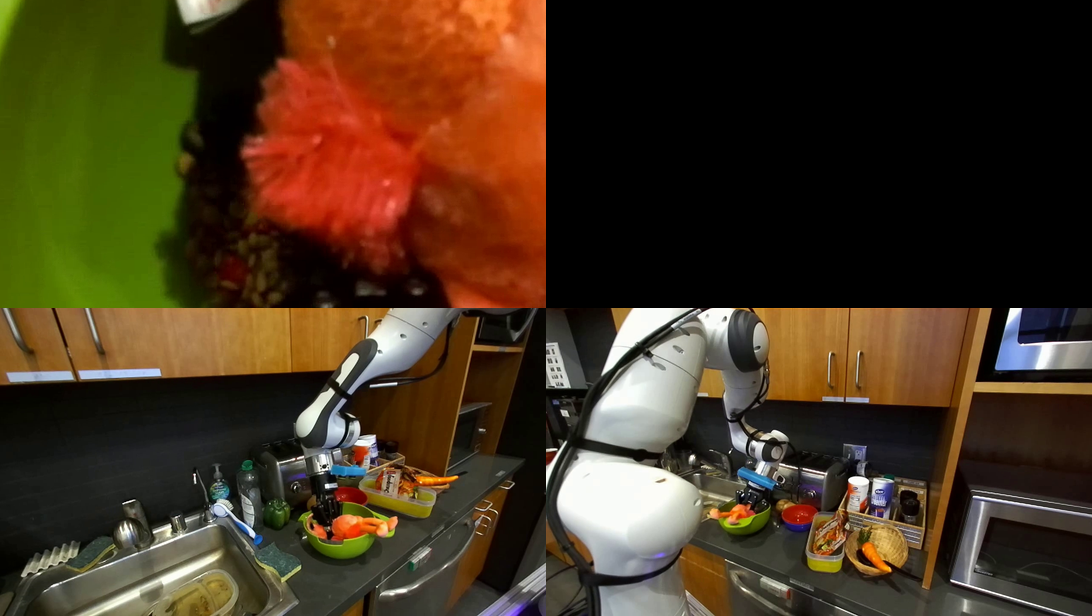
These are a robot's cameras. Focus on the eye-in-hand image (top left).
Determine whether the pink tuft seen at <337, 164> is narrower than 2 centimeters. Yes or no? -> No
